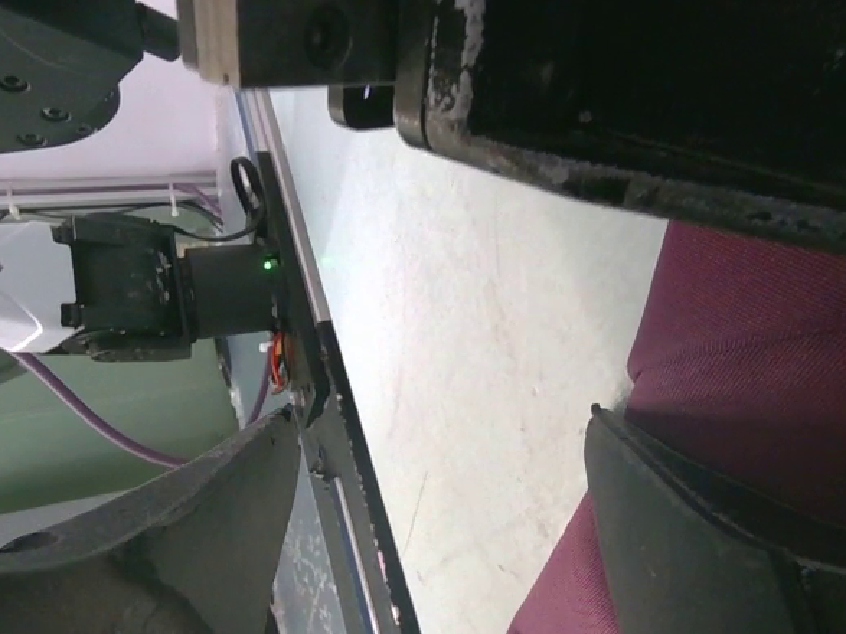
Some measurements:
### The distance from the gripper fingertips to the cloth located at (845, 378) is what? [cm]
8.4

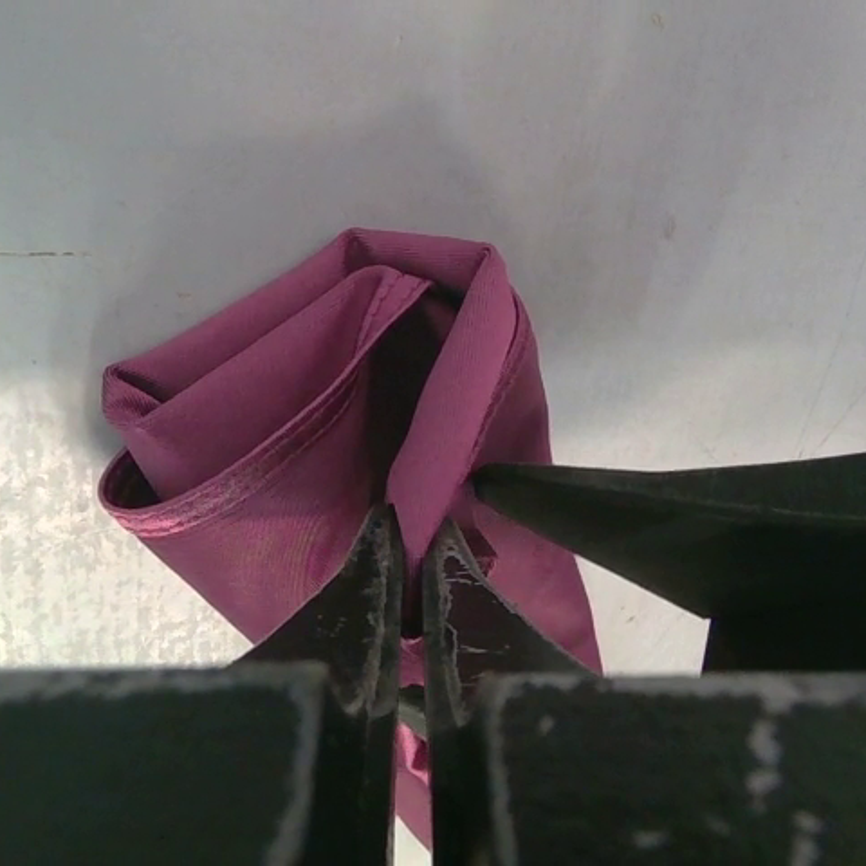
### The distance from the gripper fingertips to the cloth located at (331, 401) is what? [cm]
3.0

